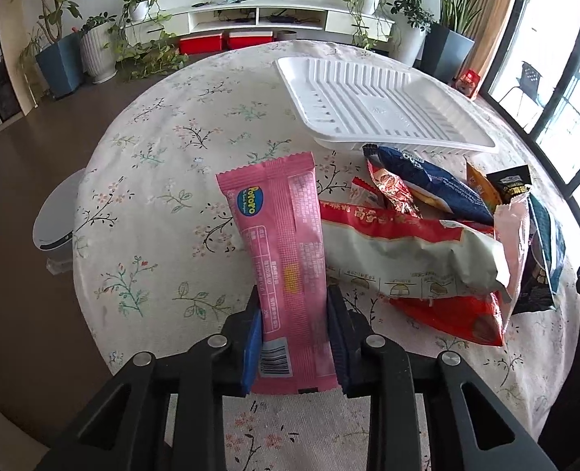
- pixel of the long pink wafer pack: [281, 253]
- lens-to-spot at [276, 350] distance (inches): 3.7
